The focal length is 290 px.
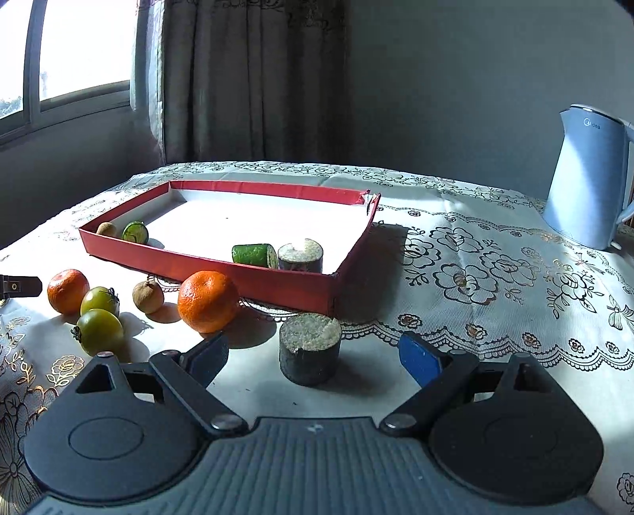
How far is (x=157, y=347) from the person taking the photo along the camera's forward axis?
18.0 centimetres

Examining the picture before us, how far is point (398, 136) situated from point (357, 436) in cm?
132.3

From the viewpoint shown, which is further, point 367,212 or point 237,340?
point 367,212

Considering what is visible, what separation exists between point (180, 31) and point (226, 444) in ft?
3.12

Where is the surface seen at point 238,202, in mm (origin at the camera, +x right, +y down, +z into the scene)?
(-104, -85, 398)

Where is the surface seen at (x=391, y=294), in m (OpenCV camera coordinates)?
(0.064, 0.025, 0.236)

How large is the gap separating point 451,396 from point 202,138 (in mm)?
881

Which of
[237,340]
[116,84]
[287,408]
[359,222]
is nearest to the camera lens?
[287,408]

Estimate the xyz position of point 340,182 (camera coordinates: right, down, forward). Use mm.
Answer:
(46, -142, 506)

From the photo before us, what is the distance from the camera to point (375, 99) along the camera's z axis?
115.6 cm

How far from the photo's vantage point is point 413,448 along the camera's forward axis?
4.8cm

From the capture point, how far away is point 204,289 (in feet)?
0.60

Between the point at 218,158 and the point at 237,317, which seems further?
the point at 218,158

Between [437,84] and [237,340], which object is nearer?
[237,340]

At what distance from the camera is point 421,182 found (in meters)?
0.55

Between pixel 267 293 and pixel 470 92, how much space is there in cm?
123.9

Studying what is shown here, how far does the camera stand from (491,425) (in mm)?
48

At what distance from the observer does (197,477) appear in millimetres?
39

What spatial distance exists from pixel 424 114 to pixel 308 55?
54.7 cm

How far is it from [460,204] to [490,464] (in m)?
0.47

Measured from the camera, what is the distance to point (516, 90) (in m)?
0.84

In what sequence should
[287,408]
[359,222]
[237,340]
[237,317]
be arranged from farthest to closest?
[359,222]
[237,317]
[237,340]
[287,408]

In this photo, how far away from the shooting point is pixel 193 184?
41.6 cm
